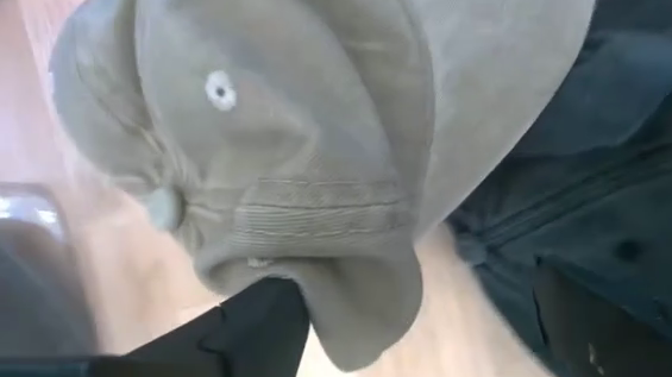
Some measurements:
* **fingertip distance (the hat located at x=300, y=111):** 5.3 cm
